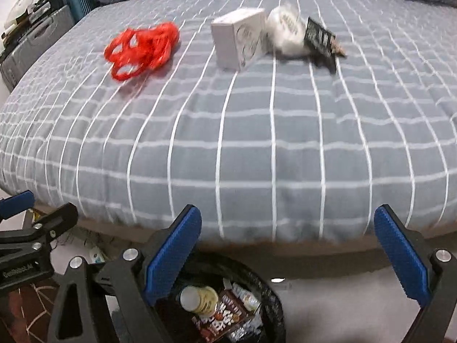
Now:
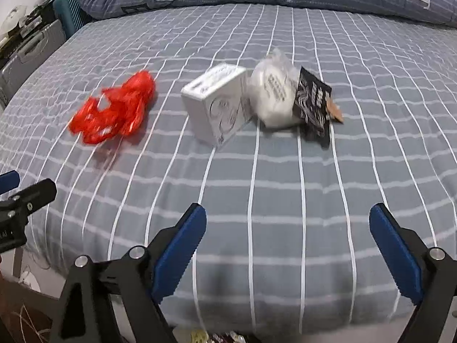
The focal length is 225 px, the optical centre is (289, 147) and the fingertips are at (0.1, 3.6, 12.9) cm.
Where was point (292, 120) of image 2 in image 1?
[303, 50]
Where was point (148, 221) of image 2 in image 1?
[175, 122]
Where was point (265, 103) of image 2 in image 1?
[281, 34]
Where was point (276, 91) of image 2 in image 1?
[289, 27]
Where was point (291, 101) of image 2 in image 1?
[302, 35]
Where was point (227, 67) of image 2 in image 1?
[248, 9]
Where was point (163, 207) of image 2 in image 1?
[191, 109]
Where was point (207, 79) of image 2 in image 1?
[232, 15]
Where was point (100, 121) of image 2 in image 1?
[132, 53]
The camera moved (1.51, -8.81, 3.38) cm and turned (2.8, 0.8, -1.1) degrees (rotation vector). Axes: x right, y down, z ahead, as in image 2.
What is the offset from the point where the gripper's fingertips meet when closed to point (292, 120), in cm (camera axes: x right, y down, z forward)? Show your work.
In image 1: (303, 50)
Lens distortion: too large to triangulate
Depth ≈ 26.6 cm
Right of the camera = (x - centre x) · depth / focal length = (292 - 289) · 26.6 / 225 = 0.4 cm
Down from the camera = (y - centre y) · depth / focal length = (120 - 147) · 26.6 / 225 = -3.2 cm
Offset = (right, down, depth) - fingertips = (0.4, -3.2, 26.6) - (0.1, 3.6, 12.9) = (0.3, -6.8, 13.7) cm
Between the fingers? no
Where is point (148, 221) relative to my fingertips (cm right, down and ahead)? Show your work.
In image 1: (175, 122)
Lens distortion: too large to triangulate
Depth ≈ 17.5 cm
Right of the camera ≈ -13.5 cm
Down from the camera ≈ 7.0 cm
Offset = (right, down, depth) - fingertips = (-13.5, 7.0, 17.5) - (0.1, 3.6, 12.9) = (-13.6, 3.4, 4.6) cm
Between the fingers? no
